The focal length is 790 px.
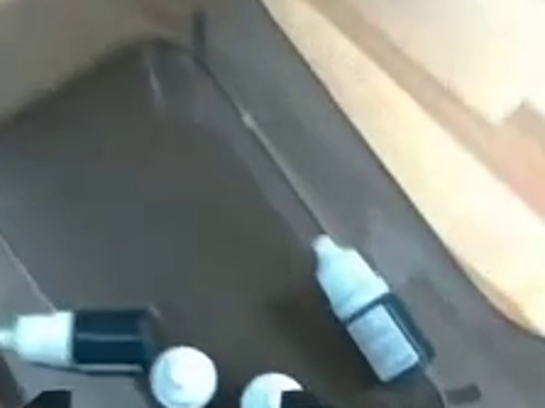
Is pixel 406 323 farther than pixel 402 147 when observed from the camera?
No

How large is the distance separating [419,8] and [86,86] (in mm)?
116

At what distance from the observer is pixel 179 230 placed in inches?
10.39

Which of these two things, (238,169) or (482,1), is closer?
(238,169)

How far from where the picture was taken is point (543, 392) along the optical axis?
25.8cm

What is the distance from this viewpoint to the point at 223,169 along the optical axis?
27.1 centimetres

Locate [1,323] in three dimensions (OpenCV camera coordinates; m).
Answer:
(-0.090, 0.039, 0.250)

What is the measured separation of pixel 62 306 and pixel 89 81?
80 mm

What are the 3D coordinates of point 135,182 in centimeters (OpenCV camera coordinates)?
(-4.7, -0.8, 26.8)

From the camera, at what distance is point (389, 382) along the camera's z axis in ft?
0.836

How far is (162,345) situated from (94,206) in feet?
0.174

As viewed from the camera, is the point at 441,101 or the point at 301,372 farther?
the point at 441,101

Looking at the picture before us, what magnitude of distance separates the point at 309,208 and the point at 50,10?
0.117m

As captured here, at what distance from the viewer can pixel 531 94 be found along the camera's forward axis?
0.934ft

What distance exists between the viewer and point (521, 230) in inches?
10.74

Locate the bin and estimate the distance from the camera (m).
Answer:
(47,162), 0.267 m

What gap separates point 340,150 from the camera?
0.276 metres

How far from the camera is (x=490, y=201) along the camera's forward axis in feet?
0.902
